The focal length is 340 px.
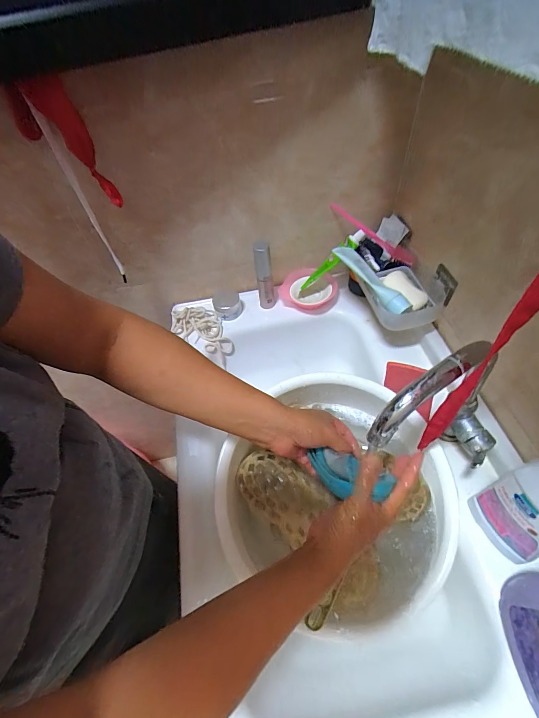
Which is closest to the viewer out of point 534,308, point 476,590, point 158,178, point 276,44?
point 534,308

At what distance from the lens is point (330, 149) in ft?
1.851

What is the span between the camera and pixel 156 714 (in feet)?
0.786

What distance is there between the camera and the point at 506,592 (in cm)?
40.1

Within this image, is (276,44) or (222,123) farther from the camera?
(222,123)

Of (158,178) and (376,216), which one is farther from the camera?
(376,216)

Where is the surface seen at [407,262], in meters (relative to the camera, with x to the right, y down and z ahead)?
(0.262, -0.183, 0.643)

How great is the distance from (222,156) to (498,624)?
761 mm

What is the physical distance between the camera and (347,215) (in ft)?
2.170

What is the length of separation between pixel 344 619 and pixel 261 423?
285mm

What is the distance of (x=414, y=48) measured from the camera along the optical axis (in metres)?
0.314

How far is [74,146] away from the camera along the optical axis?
0.463 metres

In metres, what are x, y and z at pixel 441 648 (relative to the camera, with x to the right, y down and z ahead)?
(0.229, 0.386, 0.452)

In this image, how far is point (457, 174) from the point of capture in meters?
0.501

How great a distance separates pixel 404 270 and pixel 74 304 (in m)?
0.555

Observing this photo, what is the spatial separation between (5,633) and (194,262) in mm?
606

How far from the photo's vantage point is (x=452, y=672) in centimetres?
42.2

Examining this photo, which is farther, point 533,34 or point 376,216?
point 376,216

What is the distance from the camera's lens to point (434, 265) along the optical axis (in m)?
0.589

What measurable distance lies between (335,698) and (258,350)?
545 mm

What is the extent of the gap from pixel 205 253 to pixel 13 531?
560 millimetres

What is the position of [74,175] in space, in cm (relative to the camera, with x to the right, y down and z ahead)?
(-28.9, -27.1, 50.1)

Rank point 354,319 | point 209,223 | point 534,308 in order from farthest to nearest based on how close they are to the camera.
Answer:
1. point 354,319
2. point 209,223
3. point 534,308
